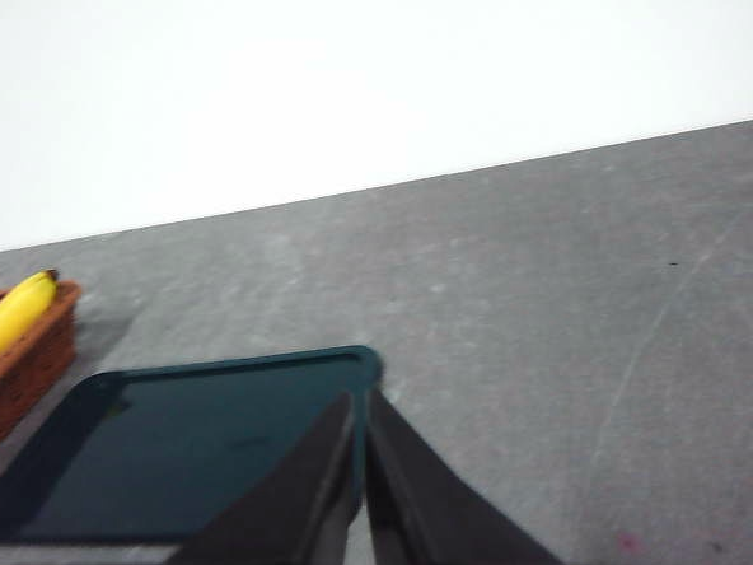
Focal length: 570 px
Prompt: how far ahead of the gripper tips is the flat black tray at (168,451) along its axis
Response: approximately 22.0 cm

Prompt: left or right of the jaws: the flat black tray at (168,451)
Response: left

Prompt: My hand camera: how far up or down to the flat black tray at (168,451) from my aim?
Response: down 18.5 cm

